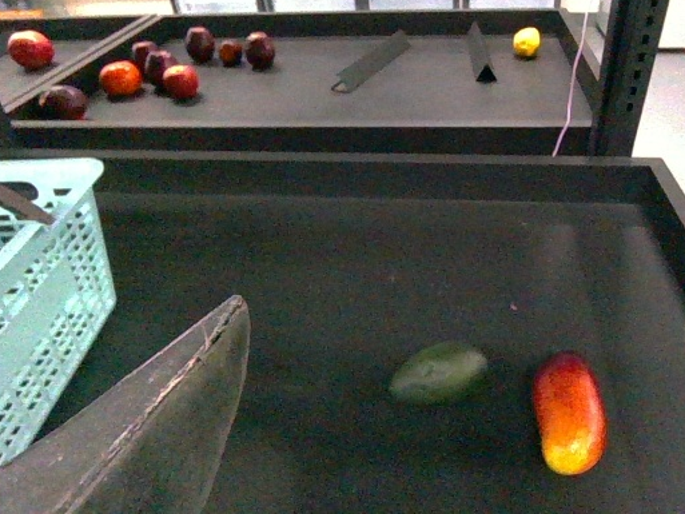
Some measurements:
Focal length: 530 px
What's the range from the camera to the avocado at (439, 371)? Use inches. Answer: 20.1 in
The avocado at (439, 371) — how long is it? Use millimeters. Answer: 89 mm
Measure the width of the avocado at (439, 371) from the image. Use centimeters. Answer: 5.6 cm
